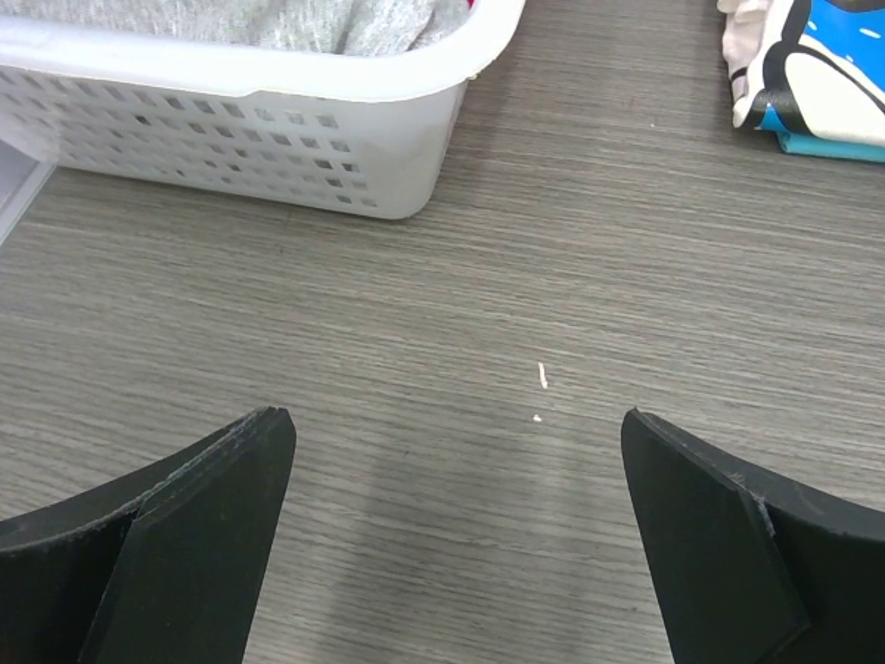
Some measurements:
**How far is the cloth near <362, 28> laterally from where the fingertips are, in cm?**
Left by 3.1 centimeters.

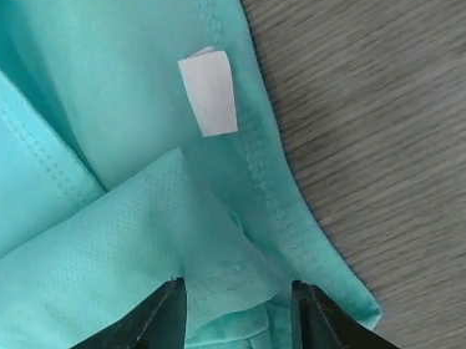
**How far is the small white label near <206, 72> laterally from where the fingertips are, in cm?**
Left by 1.1 centimeters.

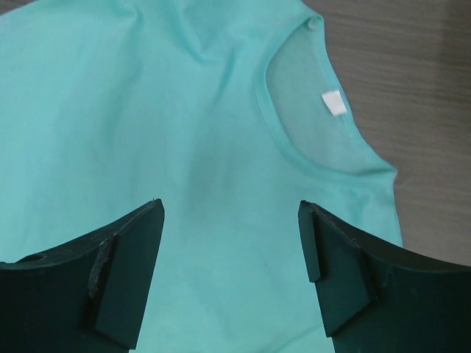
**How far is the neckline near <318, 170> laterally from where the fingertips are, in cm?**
Right by 8.5 centimeters.

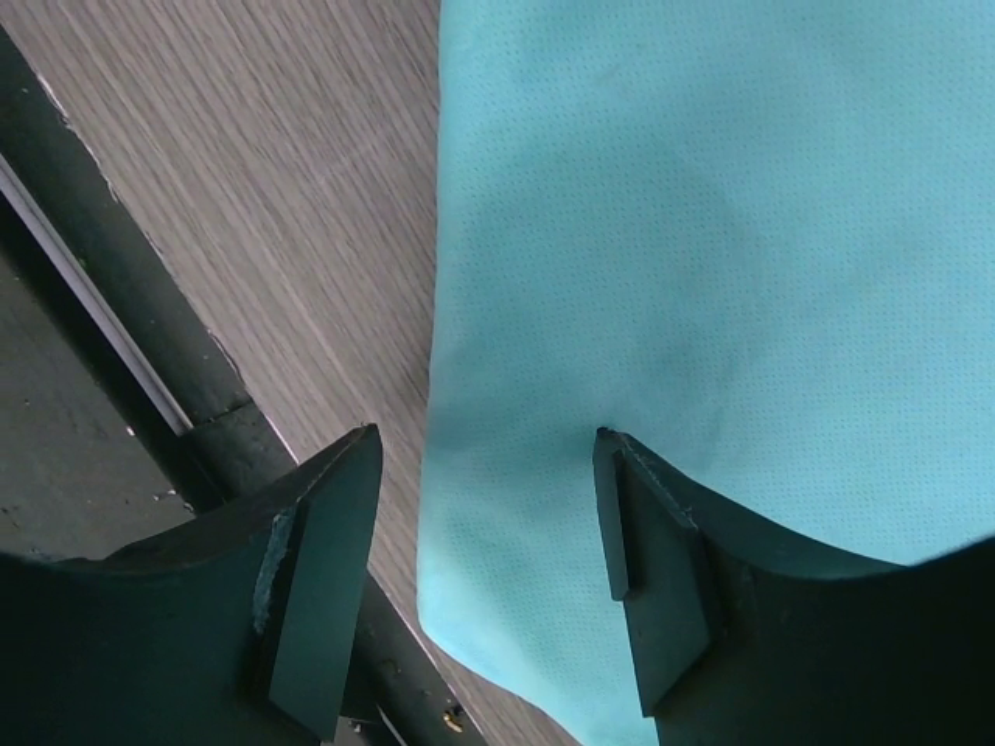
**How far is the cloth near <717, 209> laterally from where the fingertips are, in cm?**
Right by 5.1 centimeters.

